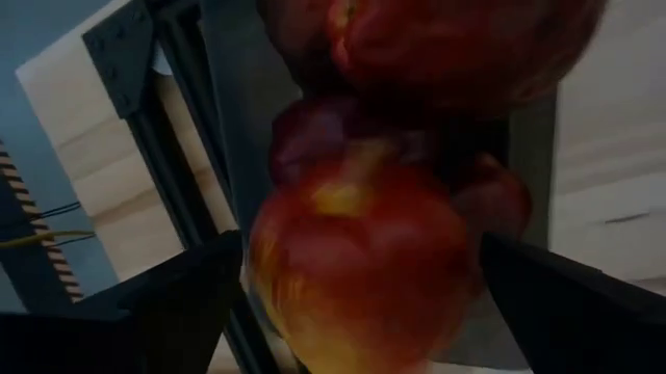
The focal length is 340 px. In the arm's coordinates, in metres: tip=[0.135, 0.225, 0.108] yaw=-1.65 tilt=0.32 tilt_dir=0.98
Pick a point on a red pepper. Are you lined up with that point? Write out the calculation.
Red pepper: pixel (358, 259)
Spot straight below the gripper: (366, 249)
Gap right in the picture ~ 0.001 m
Gap up in the picture ~ 0.003 m
Picture right, in the arm's axes = (cos(yaw), sin(yaw)) = (cos(-1.65), sin(-1.65)) = (-0.079, -0.997)
Picture up, in the arm's axes = (-sin(yaw), cos(yaw)) = (0.997, -0.079)
Move = gap right * picture right + gap up * picture up = 0.001 * (-0.079, -0.997) + 0.003 * (0.997, -0.079) = (0.003, -0.001) m
New position = tip + move = (0.135, 0.225) + (0.003, -0.001) = (0.138, 0.224) m
Distance to move = sqrt(0.003**2 + (-0.001)**2) = 0.003 m
Lined up (within 0.02 m)? 0.003 < 0.02, so yes
